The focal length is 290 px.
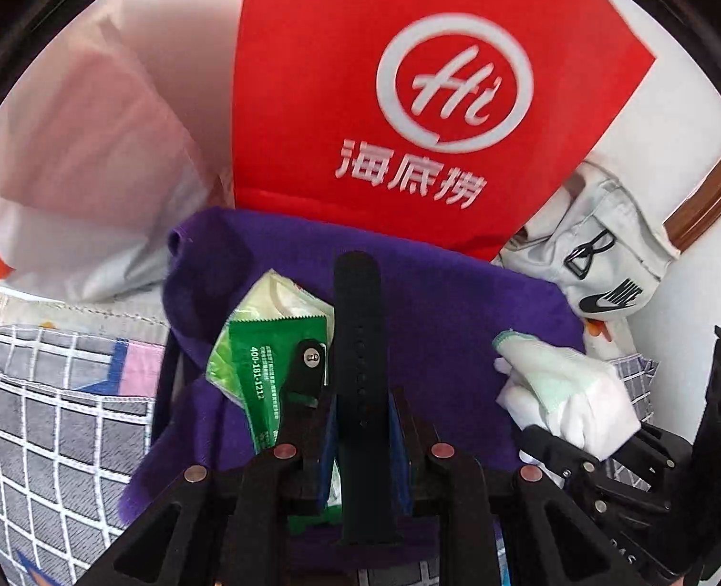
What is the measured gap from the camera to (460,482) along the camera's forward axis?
0.06m

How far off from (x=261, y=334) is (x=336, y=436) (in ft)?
0.22

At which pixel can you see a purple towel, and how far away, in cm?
(462, 333), 22.8 cm

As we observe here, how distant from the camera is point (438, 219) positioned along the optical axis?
7.99 inches

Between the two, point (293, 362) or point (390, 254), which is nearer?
point (293, 362)

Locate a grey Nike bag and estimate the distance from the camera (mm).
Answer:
[599, 256], 228 mm

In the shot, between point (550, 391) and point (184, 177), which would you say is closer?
point (550, 391)

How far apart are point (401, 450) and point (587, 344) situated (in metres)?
0.35

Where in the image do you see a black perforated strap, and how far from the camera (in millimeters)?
(359, 323), 118 millimeters

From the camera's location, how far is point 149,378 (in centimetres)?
14.4

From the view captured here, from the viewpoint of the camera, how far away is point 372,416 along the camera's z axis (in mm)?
105

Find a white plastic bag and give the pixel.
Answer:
(80,156)

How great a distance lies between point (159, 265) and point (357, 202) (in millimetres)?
140

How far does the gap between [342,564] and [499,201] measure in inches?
9.79

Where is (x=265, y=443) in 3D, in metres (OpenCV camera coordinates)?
(-0.048, 0.074, 0.127)

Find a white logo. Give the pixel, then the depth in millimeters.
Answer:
[414, 108], 131 millimeters

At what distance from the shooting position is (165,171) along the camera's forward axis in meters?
0.14

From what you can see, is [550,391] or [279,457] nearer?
[279,457]

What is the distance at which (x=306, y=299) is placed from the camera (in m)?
0.17

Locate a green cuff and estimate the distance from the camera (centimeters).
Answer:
(505, 337), 16.5 centimeters

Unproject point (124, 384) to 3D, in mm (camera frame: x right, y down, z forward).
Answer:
(-152, 54, 135)

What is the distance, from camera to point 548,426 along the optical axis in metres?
0.12

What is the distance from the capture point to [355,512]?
0.304ft
